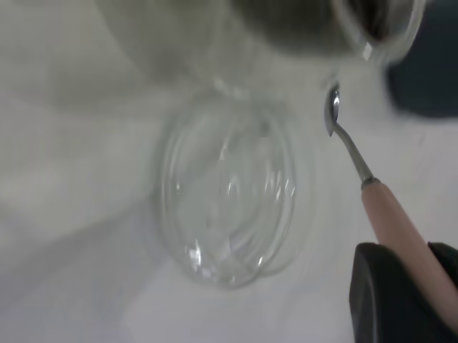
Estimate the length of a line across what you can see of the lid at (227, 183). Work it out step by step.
Physical size ≈ 9.1 cm
Endpoints: (225, 286), (229, 101)
Size in the image = √((229 − 225)² + (286 − 101)²) = 185 px
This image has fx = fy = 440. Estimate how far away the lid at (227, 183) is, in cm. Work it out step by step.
Distance = focal length × physical size / size in the image = 440 × 9.1 / 185 = 21.6 cm
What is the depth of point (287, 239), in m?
0.257
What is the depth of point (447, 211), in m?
0.490
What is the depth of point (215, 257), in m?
0.211
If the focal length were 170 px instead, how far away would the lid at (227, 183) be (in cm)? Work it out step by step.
Distance = focal length × physical size / size in the image = 170 × 9.1 / 185 = 8.4 cm
